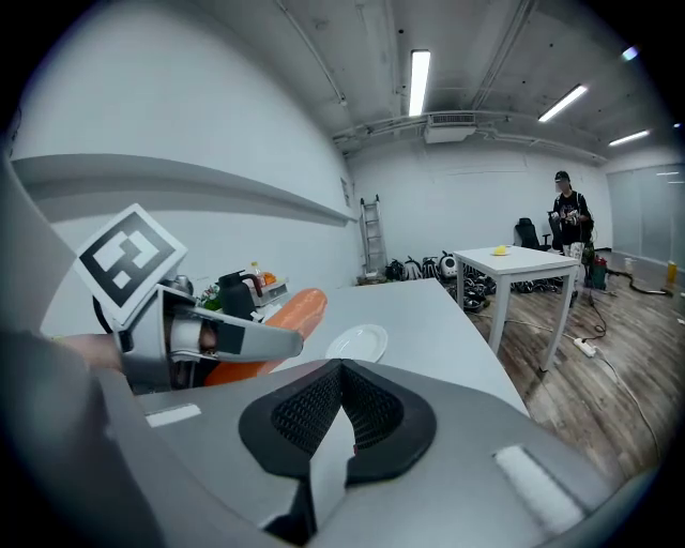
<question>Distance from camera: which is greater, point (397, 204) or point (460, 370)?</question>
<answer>point (397, 204)</answer>
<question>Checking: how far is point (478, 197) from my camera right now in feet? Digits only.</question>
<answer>8.6</answer>
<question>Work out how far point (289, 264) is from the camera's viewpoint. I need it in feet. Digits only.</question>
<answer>4.2</answer>
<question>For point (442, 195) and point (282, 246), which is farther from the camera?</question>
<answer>point (442, 195)</answer>
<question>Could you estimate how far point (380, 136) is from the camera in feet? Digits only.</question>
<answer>8.9</answer>
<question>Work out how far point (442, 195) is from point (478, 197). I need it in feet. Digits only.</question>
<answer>2.7</answer>
